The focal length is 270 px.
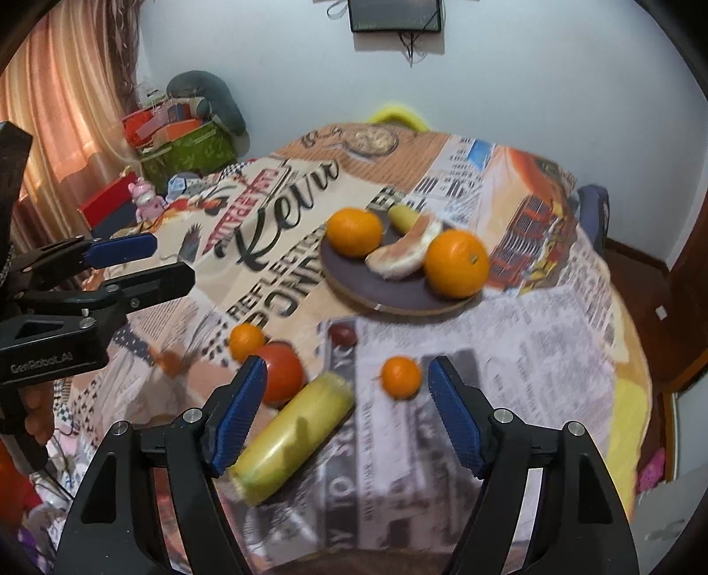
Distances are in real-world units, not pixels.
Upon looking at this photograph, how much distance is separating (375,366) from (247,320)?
0.14 meters

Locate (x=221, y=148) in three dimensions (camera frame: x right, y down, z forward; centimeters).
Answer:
(-74.5, -86.7, 135.8)

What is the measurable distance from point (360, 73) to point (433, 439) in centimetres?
141.6

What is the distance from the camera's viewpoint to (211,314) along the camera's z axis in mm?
288

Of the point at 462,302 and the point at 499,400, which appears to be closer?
the point at 499,400

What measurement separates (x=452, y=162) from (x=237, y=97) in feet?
4.67

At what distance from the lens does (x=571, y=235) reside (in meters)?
0.34

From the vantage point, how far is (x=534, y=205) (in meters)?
0.36

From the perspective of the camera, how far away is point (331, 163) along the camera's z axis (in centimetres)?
45.8

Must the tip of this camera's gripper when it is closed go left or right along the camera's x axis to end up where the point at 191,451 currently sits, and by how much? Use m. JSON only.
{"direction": "left", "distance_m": 0.042}

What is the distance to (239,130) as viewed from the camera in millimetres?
1322

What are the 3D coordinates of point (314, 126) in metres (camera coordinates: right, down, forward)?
(-0.170, -0.902, 1.277)

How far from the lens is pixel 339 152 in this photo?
1.597 feet

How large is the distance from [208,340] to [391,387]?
19.1 centimetres

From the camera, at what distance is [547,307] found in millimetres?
250

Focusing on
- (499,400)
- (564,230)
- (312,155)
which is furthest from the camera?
(312,155)

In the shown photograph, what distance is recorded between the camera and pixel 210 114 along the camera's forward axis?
46.69 inches

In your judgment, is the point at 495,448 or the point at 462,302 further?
the point at 462,302

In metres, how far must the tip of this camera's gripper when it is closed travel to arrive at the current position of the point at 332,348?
0.12

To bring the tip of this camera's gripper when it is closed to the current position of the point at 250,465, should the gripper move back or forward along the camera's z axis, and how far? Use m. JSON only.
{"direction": "forward", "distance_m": 0.019}

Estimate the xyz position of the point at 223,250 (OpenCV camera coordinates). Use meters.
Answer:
(-0.162, -0.056, 0.335)

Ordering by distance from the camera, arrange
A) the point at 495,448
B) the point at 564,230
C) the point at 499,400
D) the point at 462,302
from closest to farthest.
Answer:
the point at 495,448 → the point at 499,400 → the point at 462,302 → the point at 564,230

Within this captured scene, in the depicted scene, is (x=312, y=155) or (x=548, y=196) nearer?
(x=548, y=196)

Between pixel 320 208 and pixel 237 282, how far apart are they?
17.8 centimetres

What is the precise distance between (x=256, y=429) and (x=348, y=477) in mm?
84

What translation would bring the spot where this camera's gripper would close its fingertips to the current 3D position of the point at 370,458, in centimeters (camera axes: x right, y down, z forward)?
(1.7, 8.6, 4.7)

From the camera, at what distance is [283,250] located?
347 mm
